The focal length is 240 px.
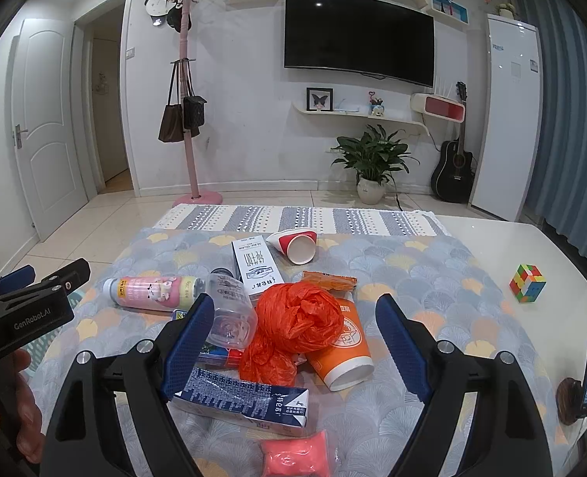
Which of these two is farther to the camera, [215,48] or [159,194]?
[159,194]

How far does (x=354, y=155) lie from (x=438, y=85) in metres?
0.95

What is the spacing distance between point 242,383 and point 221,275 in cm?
13.8

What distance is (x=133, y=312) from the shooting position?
29.3cm

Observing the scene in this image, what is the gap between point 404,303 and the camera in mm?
318

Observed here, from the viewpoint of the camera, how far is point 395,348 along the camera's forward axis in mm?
88

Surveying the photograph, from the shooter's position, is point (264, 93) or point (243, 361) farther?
point (264, 93)

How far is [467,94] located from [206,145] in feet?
6.94

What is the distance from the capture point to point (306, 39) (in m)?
1.14

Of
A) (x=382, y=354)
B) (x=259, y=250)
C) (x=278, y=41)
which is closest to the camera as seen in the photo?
(x=382, y=354)

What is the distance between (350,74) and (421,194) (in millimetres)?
1111

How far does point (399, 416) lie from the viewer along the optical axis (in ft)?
0.59

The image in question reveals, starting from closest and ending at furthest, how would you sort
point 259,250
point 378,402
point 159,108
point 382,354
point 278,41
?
point 378,402
point 382,354
point 259,250
point 278,41
point 159,108

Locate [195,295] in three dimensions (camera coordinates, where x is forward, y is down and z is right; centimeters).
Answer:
(28.8, 7.4, -12.7)

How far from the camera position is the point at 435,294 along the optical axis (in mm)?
324

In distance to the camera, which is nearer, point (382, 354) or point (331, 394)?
point (331, 394)

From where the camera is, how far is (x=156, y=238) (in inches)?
18.26

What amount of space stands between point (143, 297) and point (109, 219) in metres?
1.68

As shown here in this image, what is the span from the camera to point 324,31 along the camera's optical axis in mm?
1100

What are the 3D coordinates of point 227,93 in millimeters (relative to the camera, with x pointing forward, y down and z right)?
(1387, -989, -456)

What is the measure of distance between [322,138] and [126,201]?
168.8 cm

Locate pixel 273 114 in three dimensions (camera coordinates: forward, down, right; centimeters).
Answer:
(148.3, -84.5, -14.0)

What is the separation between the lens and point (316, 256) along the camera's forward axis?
0.42 m
